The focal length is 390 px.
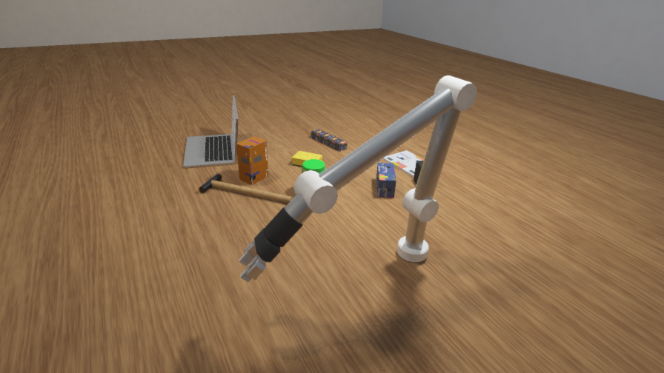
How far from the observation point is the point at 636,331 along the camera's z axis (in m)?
0.943

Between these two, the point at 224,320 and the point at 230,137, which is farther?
the point at 230,137

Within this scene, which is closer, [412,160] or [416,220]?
[416,220]

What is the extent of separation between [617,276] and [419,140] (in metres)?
1.015

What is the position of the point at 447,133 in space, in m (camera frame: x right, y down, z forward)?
(0.285, -0.131, 0.977)

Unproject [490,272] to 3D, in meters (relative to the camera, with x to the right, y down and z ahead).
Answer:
(0.447, 0.243, 1.109)

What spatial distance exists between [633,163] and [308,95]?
1.729 metres

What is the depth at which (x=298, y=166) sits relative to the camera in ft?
5.371

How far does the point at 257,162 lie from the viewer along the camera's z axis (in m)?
1.477

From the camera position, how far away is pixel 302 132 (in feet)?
6.450

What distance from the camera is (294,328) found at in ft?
3.017

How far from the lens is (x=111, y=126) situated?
1947mm

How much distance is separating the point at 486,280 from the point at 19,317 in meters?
1.166

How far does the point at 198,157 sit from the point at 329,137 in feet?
1.916

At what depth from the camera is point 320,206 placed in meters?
0.821

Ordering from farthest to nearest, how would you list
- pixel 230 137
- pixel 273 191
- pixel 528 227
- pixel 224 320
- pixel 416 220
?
pixel 230 137 → pixel 273 191 → pixel 528 227 → pixel 416 220 → pixel 224 320

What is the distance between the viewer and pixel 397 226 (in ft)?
4.236
